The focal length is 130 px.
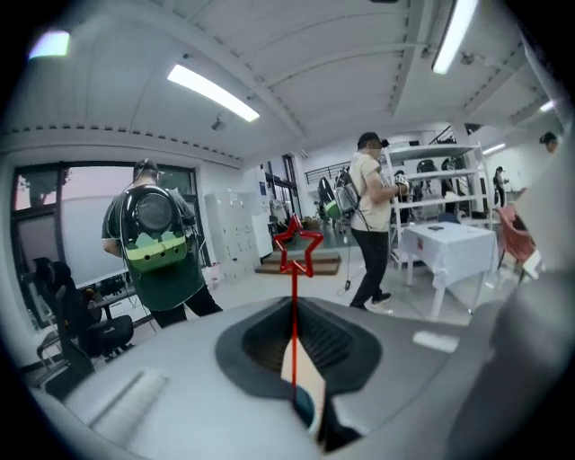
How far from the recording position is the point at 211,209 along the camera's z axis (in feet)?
8.001

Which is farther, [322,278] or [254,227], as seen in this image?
[254,227]

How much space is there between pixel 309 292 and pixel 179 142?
358.6cm

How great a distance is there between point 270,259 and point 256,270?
18.00 inches

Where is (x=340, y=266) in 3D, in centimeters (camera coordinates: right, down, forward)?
(96.6, 74.0, 255.5)

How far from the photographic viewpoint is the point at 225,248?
241.3cm

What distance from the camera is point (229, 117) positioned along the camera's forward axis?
1.771 m

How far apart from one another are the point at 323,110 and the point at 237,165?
252.1cm

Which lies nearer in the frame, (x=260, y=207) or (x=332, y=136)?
(x=332, y=136)

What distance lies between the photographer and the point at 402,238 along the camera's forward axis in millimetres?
1447

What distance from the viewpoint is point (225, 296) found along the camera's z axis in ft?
6.689

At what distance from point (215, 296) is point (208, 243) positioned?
3.810 ft

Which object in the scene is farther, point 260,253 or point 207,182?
point 260,253

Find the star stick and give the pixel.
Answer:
[297,252]

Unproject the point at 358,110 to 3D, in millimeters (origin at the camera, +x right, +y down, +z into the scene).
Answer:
(1303, -2338, 1978)

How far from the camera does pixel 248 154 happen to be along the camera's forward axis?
3.248m

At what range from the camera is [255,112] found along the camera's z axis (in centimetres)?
144.1

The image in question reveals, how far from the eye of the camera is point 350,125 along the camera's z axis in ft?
7.551
